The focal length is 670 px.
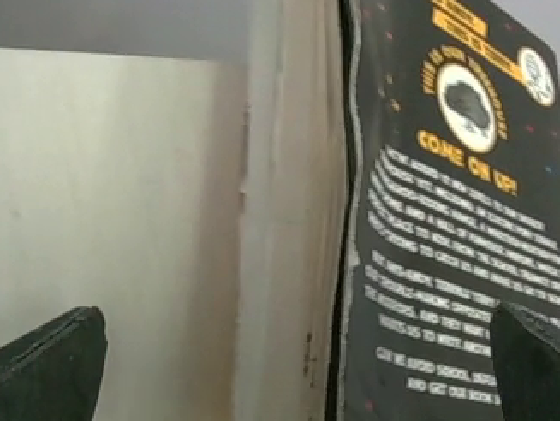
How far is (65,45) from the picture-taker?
1.406 feet

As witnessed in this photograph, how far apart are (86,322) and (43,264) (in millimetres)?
47

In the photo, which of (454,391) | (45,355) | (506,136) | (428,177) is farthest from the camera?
(506,136)

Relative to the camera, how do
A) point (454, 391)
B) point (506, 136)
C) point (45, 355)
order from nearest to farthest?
1. point (45, 355)
2. point (454, 391)
3. point (506, 136)

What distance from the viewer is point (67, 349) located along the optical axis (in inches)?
4.99

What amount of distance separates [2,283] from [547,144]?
19.1cm

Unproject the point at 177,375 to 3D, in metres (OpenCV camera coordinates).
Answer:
(-0.029, 0.047, 0.188)

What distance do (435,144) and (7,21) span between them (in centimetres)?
32.5

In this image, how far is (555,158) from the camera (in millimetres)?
248

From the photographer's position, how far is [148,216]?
20.0 centimetres

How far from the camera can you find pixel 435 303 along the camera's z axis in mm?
182

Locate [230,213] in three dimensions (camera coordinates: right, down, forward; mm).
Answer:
(-16, 1, 217)

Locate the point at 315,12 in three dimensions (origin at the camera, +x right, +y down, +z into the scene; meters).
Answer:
(0.011, -0.059, 0.201)

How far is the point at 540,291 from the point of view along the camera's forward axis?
0.708 ft

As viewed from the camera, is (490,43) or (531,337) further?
(490,43)

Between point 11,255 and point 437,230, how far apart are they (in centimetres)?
11.7

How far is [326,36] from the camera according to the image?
195mm

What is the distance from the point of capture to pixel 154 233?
7.85 inches

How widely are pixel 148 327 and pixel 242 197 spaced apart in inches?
2.19

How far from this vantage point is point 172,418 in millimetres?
183

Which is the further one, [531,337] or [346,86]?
[346,86]

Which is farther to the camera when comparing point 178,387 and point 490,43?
point 490,43

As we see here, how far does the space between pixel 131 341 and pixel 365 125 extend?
3.44 inches
